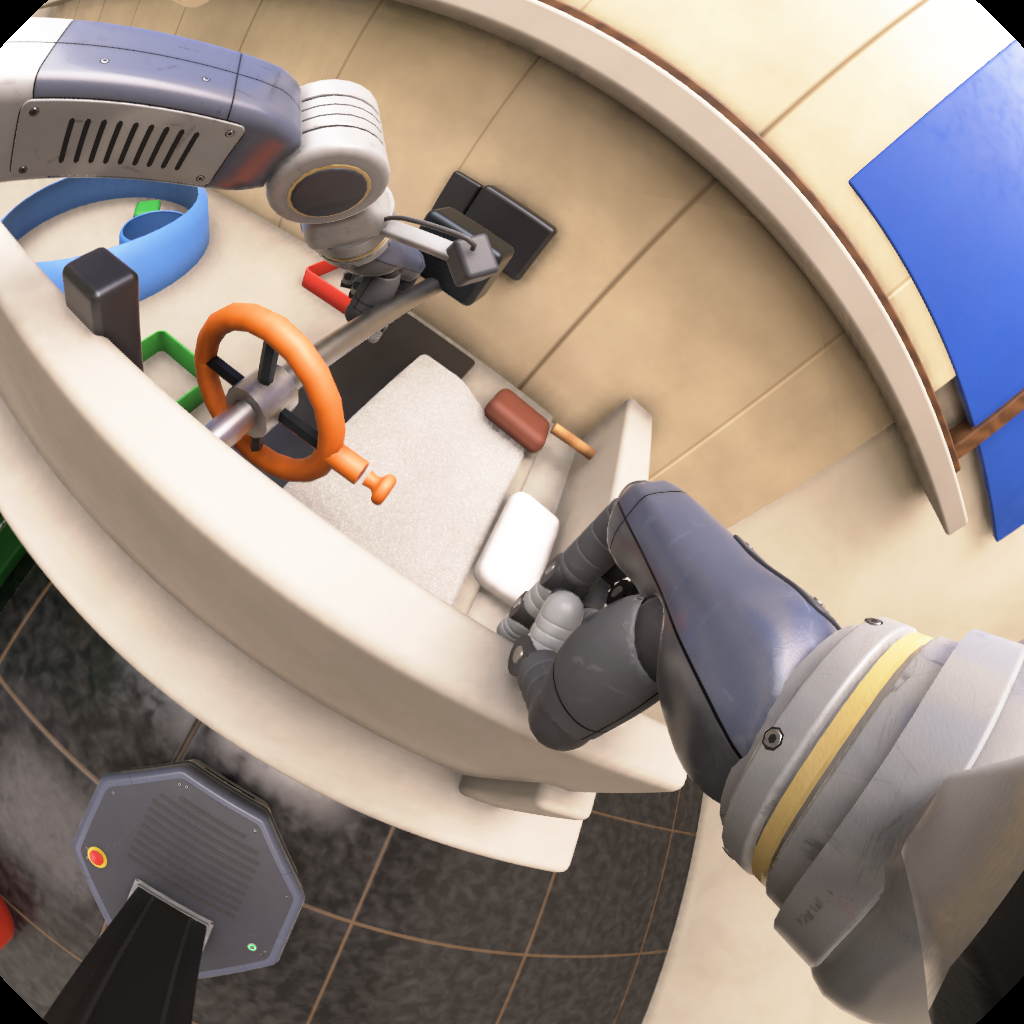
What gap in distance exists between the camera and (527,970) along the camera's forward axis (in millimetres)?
768

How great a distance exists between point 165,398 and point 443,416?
0.343m

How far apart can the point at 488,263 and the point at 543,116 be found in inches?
13.42

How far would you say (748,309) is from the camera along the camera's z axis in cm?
41.8

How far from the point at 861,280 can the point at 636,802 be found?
1.769 m

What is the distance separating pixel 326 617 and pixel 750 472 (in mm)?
631

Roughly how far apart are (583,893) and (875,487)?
153.2cm

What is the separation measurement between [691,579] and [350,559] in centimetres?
11.2

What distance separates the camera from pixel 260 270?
0.437 metres

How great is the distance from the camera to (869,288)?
0.279m

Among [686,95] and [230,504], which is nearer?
[230,504]

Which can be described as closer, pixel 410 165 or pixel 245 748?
pixel 245 748

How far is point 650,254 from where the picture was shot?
1.366 feet

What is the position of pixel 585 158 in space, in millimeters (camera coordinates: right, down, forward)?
(85, -408, 354)

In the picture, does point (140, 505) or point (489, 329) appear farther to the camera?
point (489, 329)

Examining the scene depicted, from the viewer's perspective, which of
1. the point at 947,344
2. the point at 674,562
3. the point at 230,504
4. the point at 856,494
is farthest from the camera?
the point at 856,494

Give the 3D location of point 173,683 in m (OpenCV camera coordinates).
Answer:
(-0.252, 0.128, 0.219)

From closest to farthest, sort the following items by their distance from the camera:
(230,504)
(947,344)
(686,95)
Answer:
(230,504) → (686,95) → (947,344)

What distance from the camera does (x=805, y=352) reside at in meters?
0.423

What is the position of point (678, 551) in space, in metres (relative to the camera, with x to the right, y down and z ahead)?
(0.041, 0.010, 0.097)

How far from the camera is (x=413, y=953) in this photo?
2.235 ft

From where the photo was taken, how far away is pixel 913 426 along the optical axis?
34.7 centimetres

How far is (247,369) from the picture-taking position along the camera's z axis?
0.366 metres
